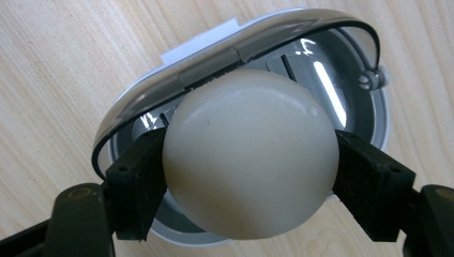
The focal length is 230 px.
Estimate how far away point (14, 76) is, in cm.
13.9
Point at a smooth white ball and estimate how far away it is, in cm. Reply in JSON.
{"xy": [251, 152], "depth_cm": 7.6}
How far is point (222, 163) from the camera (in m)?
0.077
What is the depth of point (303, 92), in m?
0.077
